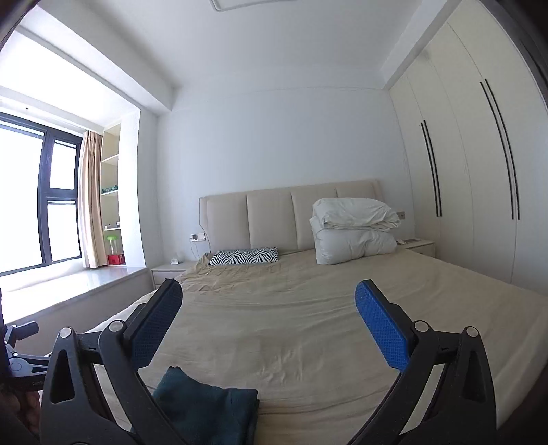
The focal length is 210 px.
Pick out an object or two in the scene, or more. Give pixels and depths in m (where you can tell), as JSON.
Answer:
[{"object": "bed", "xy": [308, 308], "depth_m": 0.820}, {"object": "garment", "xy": [209, 407]}]

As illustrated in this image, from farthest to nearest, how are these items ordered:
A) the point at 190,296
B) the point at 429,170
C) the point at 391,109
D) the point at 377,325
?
the point at 391,109
the point at 429,170
the point at 190,296
the point at 377,325

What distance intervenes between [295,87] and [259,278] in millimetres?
2147

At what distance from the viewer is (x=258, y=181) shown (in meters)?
2.265

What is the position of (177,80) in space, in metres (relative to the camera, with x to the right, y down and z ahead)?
(-1.222, -1.869, 2.172)

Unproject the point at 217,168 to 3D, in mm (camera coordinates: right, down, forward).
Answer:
(-597, -615, 2336)

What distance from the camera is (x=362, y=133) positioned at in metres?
2.075

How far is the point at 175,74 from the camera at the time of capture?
79.38 inches

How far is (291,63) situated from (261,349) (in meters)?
2.795

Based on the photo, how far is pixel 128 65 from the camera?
1.324 m

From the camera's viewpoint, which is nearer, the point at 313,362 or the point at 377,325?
the point at 377,325

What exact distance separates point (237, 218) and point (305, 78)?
1.856 meters

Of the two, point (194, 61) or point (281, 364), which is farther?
point (194, 61)

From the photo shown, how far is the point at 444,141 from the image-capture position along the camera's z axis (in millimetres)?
1305

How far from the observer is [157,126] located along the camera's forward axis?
2.434 m

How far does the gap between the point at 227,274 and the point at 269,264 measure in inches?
14.09

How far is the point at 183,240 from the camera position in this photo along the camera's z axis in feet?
8.084

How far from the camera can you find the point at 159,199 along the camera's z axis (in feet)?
8.202
